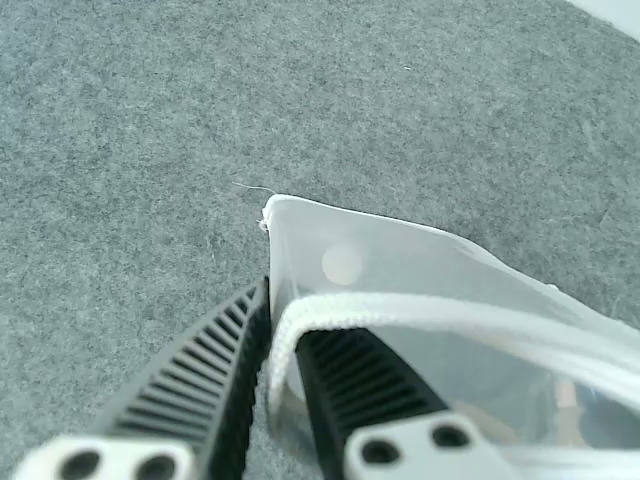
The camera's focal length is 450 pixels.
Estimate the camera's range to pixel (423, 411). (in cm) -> 8.4 cm
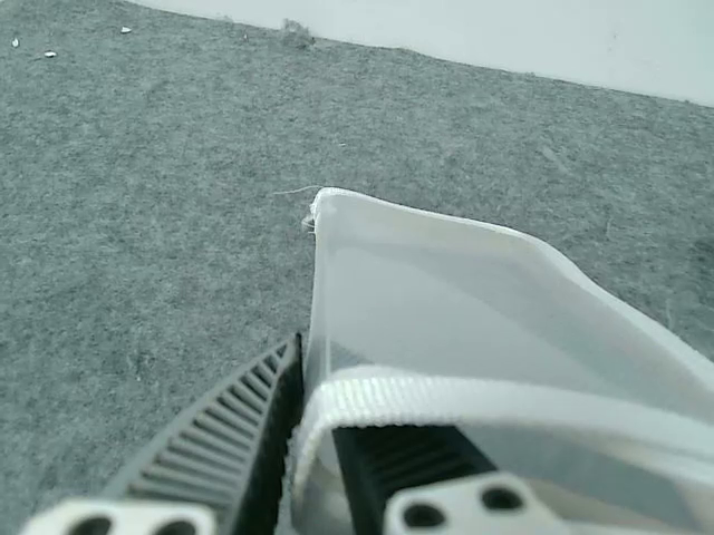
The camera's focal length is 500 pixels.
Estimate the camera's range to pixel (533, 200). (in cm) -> 35.2 cm
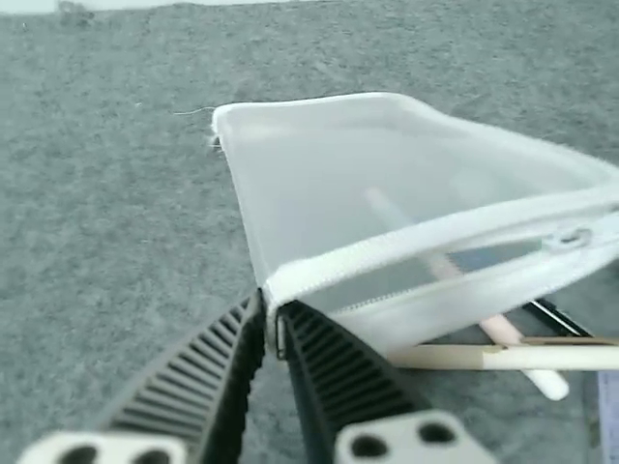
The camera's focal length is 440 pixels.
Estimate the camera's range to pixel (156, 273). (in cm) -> 22.6 cm
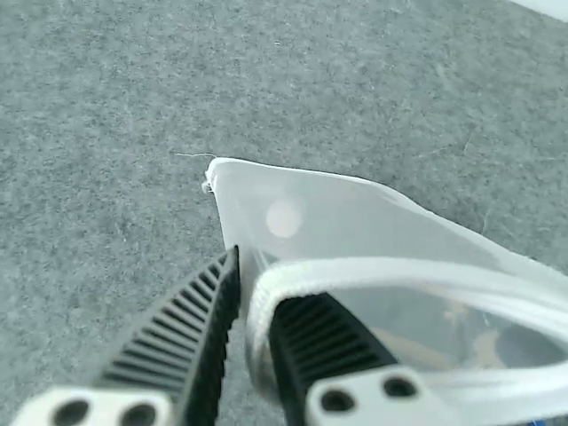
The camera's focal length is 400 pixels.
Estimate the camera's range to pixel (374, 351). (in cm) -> 8.7 cm
